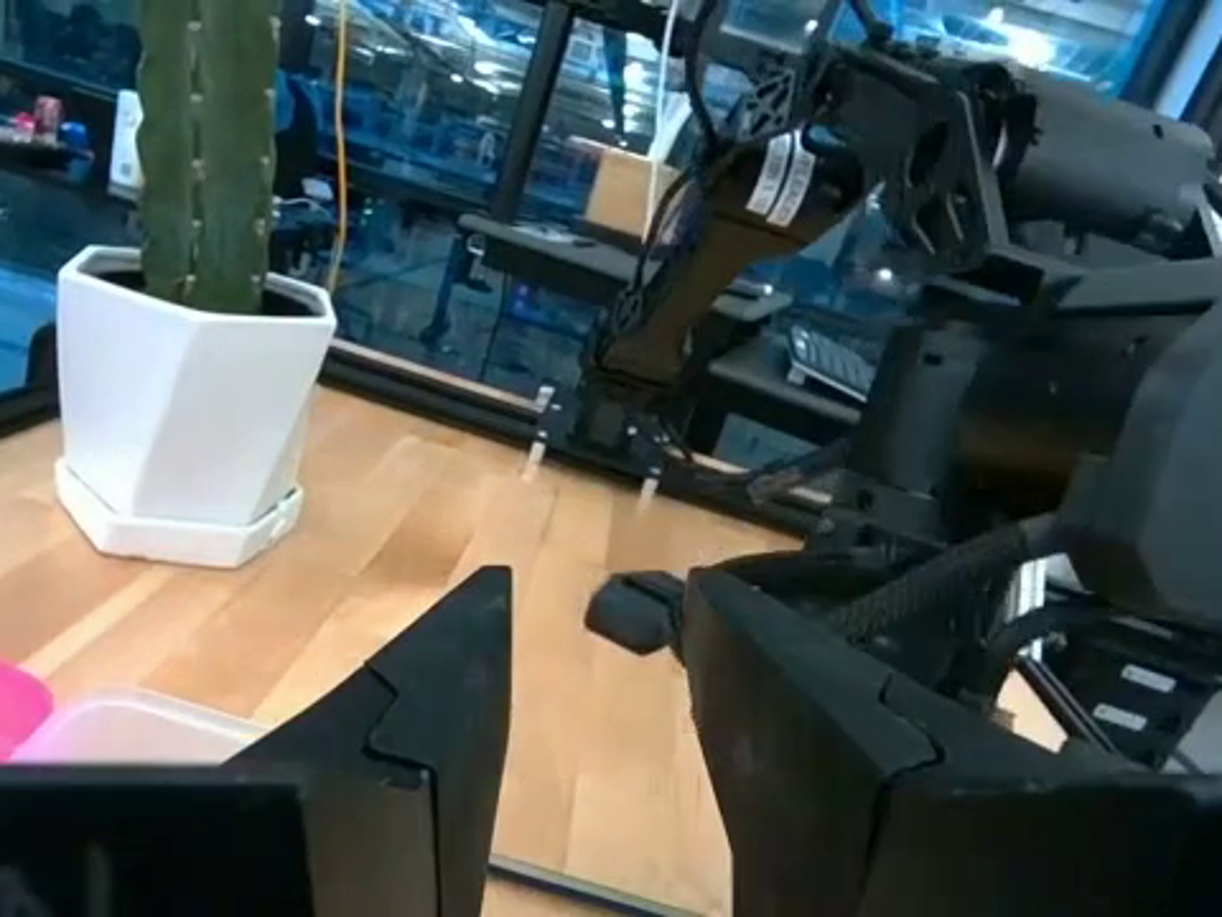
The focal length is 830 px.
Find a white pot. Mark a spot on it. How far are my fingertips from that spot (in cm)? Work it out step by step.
Where the fingertips would meet: at (604, 611), depth ≈ 11.0 cm
White pot: at (189, 380), depth ≈ 38.4 cm
Forward = object depth - fingertip depth = 38.4 - 11.0 = 27.4 cm
Right of the fingertips ≈ -16.8 cm
Down from the fingertips ≈ -5.9 cm
Total distance = √(forward² + right² + down²) = √(27.4² + (-16.8)² + (-5.9)²) = 32.7 cm
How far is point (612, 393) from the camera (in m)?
0.744
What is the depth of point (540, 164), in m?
1.434
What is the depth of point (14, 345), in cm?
306.2
